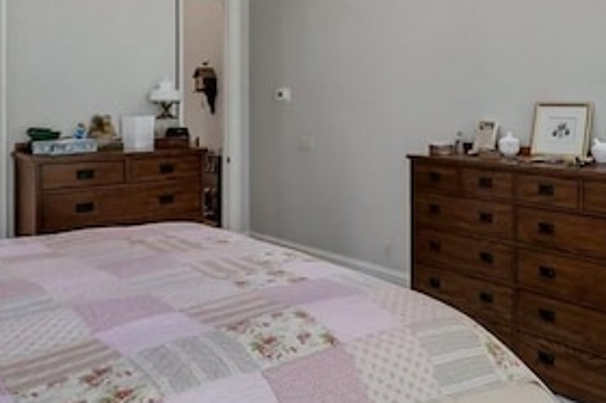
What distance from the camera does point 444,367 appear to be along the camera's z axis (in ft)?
4.64

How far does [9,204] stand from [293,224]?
210 centimetres

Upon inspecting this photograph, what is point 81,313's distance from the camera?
164 cm

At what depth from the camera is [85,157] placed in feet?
12.7

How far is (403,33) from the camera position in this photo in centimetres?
418

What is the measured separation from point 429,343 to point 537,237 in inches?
66.7

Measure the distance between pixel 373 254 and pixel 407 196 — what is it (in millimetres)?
566

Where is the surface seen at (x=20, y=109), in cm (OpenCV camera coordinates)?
(-159, -56, 403)

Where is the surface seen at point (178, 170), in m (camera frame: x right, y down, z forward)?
(-0.73, -0.21, 4.14)

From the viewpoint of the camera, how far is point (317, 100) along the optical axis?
503 cm

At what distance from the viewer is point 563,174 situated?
2.74 metres

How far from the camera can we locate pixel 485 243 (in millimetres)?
3220

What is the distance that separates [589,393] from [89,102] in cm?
328

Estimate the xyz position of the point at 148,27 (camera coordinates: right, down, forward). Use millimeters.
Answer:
(-992, -1162, 4365)

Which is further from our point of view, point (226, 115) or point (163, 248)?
point (226, 115)

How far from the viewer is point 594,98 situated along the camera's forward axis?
304 cm

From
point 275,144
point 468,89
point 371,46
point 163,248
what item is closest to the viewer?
point 163,248

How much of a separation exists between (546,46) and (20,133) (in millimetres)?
3042

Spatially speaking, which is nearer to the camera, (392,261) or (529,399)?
(529,399)

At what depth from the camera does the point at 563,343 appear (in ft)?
9.44

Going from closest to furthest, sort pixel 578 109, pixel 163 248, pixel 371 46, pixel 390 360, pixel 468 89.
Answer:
pixel 390 360 < pixel 163 248 < pixel 578 109 < pixel 468 89 < pixel 371 46

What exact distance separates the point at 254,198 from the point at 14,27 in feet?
8.23

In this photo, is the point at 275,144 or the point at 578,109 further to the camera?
the point at 275,144
